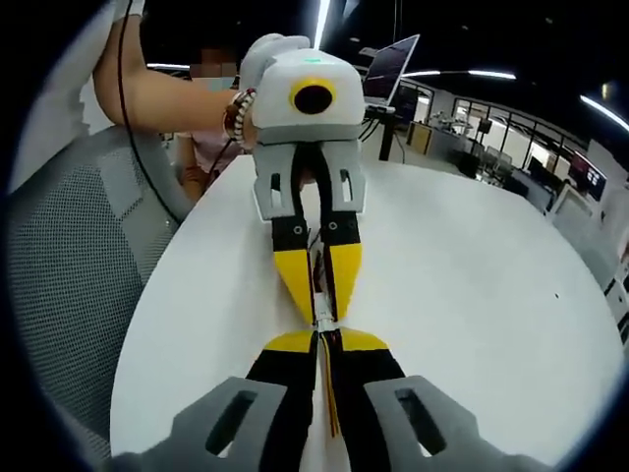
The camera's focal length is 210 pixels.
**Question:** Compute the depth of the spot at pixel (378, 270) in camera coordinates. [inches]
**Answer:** 8.2 inches

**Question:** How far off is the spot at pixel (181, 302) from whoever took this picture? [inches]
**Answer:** 5.9 inches

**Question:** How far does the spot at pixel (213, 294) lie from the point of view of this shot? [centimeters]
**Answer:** 16.4 centimeters

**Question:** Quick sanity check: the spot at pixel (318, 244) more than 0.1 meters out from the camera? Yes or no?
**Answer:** yes

